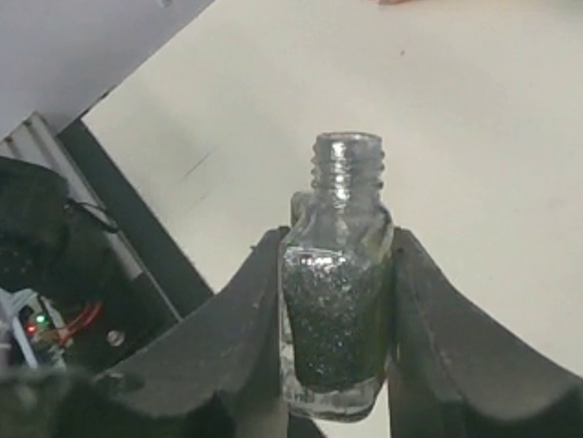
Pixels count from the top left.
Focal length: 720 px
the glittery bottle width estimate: 1.8cm
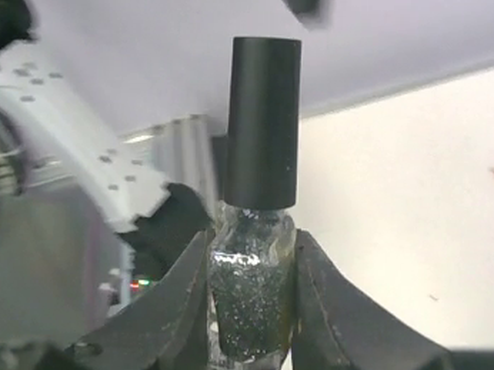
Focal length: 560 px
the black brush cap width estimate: 1.4cm
